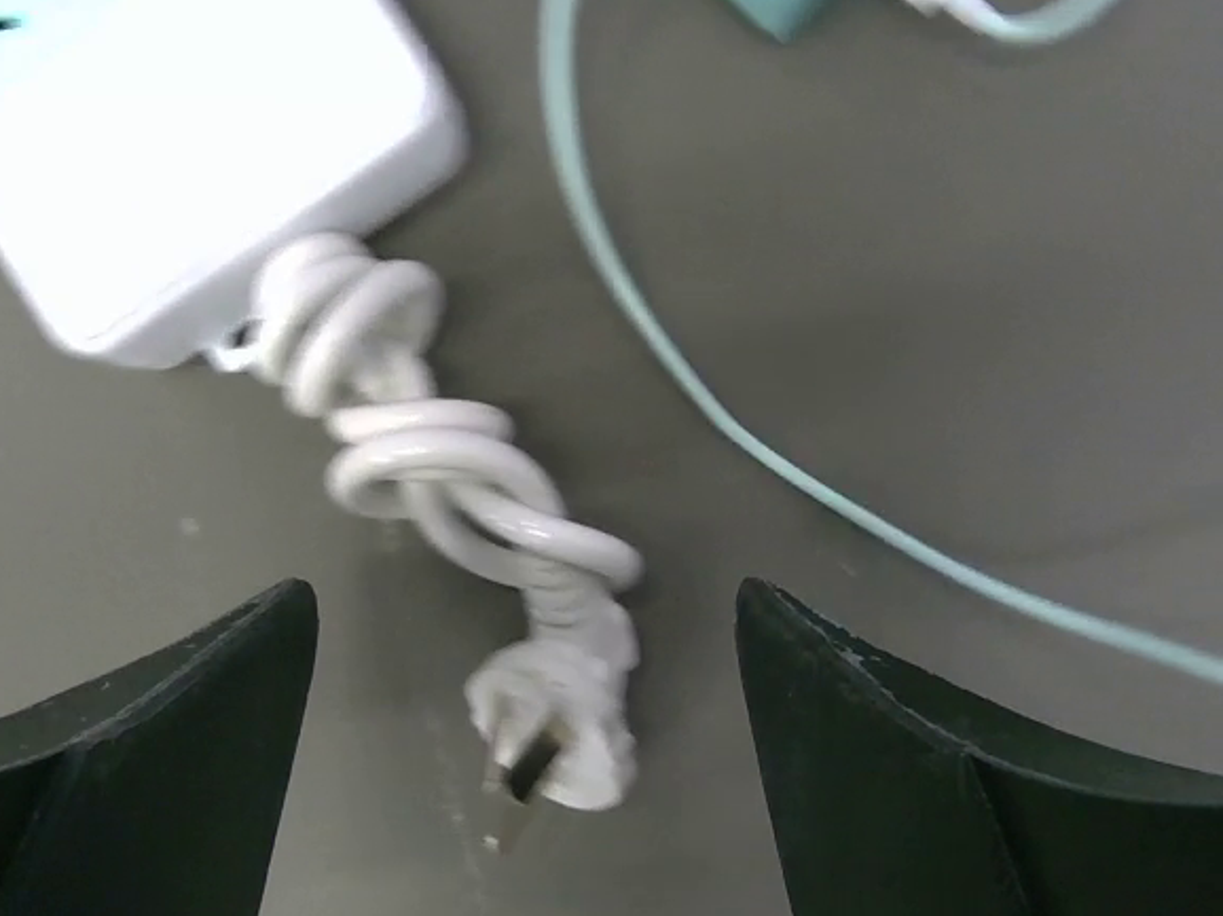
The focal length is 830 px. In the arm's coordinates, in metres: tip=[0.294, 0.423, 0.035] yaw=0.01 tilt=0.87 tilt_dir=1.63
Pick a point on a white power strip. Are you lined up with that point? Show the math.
White power strip: at (161, 140)
Where the gripper would land if lowered vertically: (524, 603)
Offset right in the image ≈ -0.060 m
Offset up in the image ≈ 0.078 m
Image right, in the arm's axes = (cos(yaw), sin(yaw)) = (cos(0.01), sin(0.01)) = (1.000, 0.010)
Image up, in the arm's axes = (-sin(yaw), cos(yaw)) = (-0.010, 1.000)
Move = offset right × image right + offset up × image up = -0.060 × (1.000, 0.010) + 0.078 × (-0.010, 1.000) = (-0.061, 0.077) m
Goal = tip + move = (0.294, 0.423) + (-0.061, 0.077) = (0.233, 0.500) m
Distance to move = √((-0.061)² + 0.077²) = 0.098 m
Lined up (within 0.02 m)? 0.098 ≥ 0.02, so no
